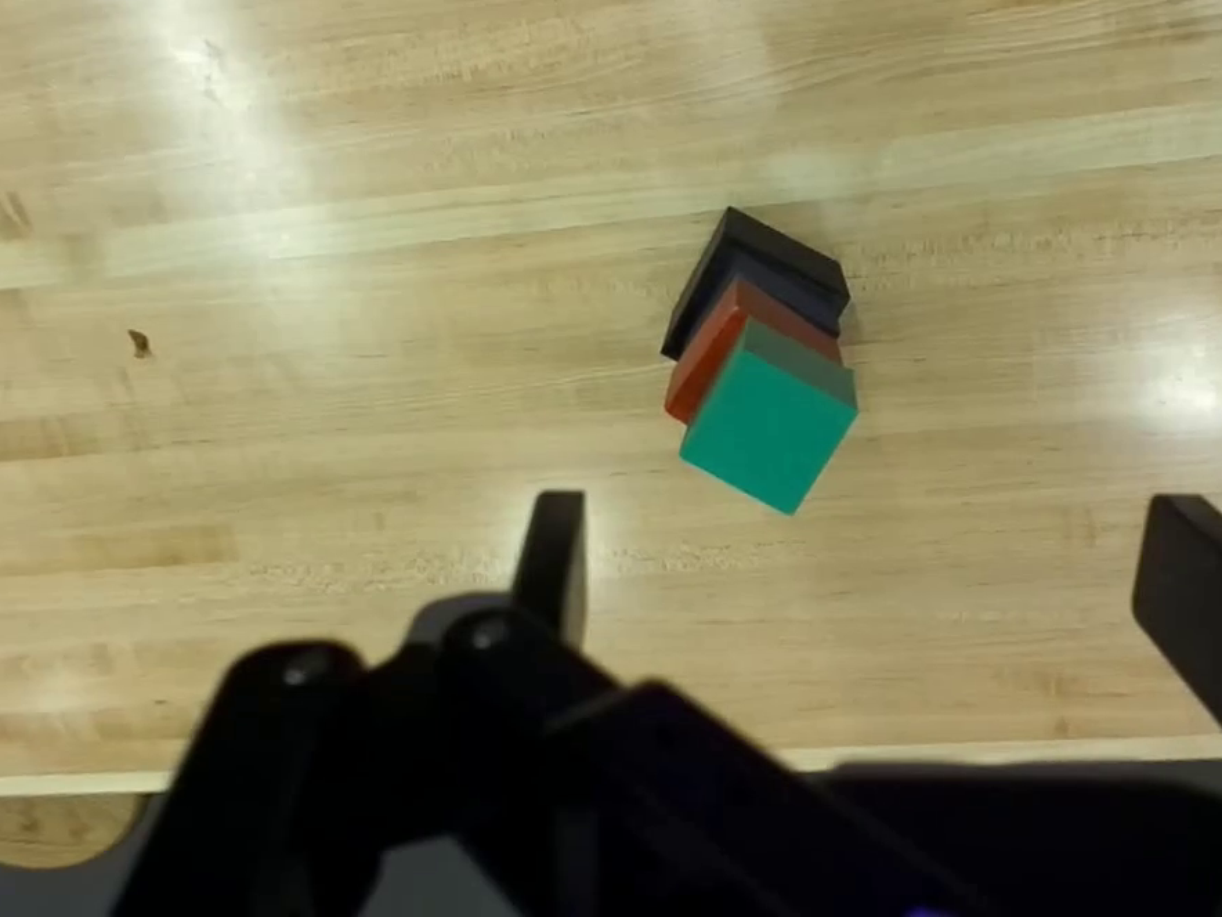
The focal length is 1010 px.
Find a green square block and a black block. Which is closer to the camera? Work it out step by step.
Green square block: at (780, 407), depth ≈ 37.5 cm
Black block: at (792, 271), depth ≈ 46.5 cm
Depths: 37.5 < 46.5
Closer: green square block
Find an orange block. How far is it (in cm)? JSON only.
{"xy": [743, 303], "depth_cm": 39.6}
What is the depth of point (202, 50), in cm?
52.4
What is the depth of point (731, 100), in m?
0.503
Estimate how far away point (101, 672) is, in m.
0.677
